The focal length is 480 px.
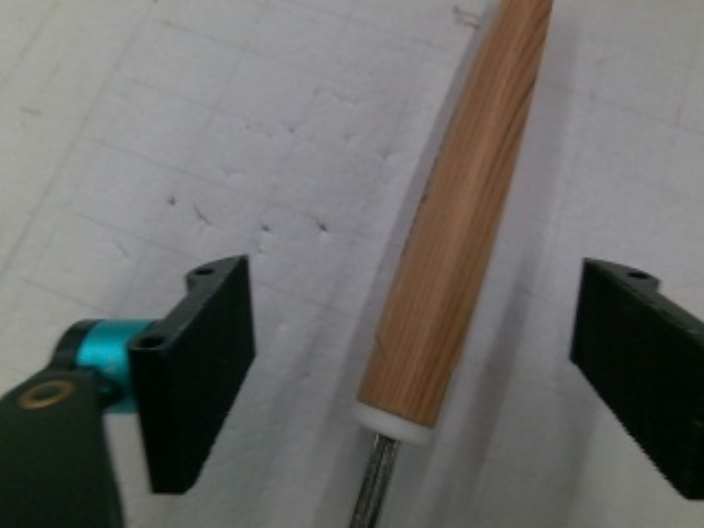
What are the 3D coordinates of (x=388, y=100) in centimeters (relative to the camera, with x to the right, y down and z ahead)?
(1.0, -4.4, 12.9)

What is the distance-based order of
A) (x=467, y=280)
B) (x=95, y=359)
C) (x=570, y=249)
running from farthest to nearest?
(x=570, y=249) > (x=467, y=280) > (x=95, y=359)

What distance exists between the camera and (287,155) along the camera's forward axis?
125mm

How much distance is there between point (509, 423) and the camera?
0.357ft

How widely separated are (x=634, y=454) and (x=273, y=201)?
0.344 feet

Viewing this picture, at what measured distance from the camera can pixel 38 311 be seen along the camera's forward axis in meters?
0.117

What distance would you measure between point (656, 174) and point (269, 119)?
0.340ft

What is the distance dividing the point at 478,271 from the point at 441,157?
0.027m

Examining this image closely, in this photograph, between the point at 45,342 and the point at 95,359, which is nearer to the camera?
the point at 95,359

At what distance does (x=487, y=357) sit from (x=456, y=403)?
1.3 cm

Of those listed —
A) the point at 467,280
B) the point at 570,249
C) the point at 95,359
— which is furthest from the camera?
the point at 570,249

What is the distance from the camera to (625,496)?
0.344 ft

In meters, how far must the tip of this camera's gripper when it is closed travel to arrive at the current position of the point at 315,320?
0.023

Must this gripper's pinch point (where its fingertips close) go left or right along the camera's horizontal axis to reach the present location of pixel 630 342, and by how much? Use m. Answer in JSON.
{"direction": "right", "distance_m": 0.032}

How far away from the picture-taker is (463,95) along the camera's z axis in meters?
0.109

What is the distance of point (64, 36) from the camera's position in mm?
135

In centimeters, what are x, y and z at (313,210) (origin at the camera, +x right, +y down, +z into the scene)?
(-1.0, -1.4, 12.2)

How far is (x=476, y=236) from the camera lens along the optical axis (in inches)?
3.86

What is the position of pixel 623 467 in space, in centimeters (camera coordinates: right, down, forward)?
(6.2, 4.6, 10.6)

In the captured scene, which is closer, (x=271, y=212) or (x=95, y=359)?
(x=95, y=359)

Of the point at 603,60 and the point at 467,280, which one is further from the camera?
the point at 603,60

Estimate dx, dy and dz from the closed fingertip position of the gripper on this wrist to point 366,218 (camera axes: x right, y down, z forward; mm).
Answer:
(-10, -19, 8)

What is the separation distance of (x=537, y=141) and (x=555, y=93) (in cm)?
1.6

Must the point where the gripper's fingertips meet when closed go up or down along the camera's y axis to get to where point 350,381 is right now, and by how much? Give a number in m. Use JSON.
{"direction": "down", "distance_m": 0.020}

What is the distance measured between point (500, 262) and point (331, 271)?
0.138 feet

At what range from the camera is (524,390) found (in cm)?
11.1

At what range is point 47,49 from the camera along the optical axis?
134mm
